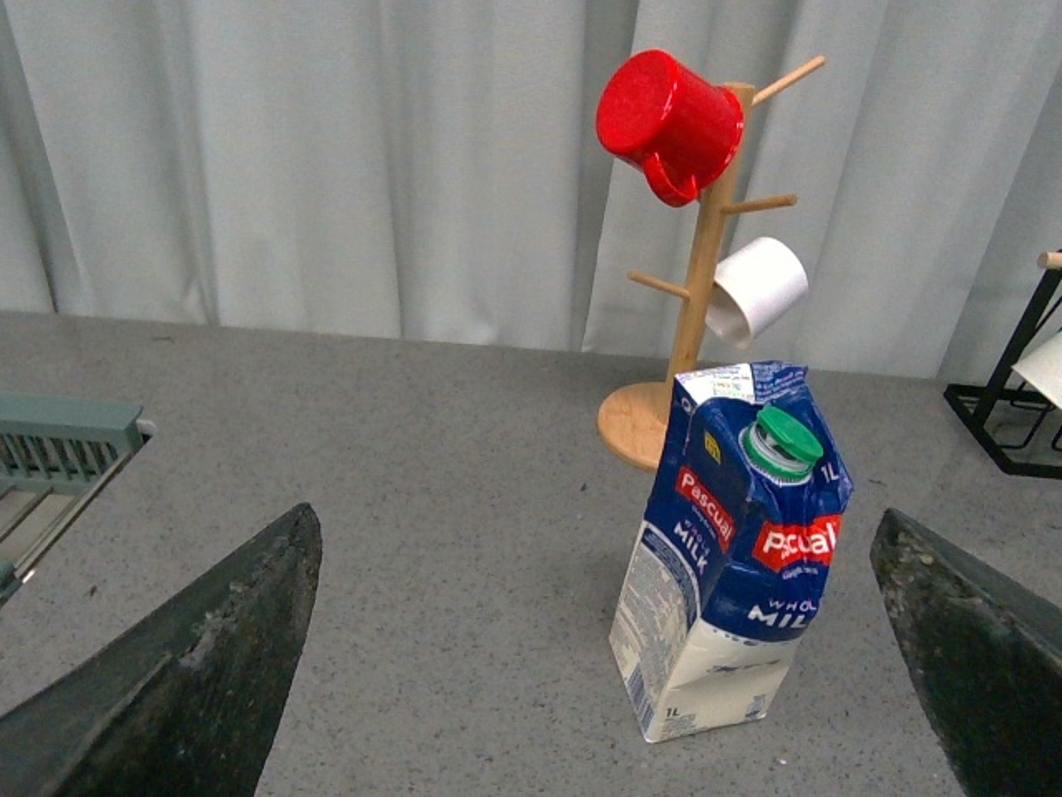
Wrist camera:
- Which is closer: the red cup, the milk?
- the milk
- Please work out how wide the red cup is. Answer in cm.
- about 9.4 centimeters
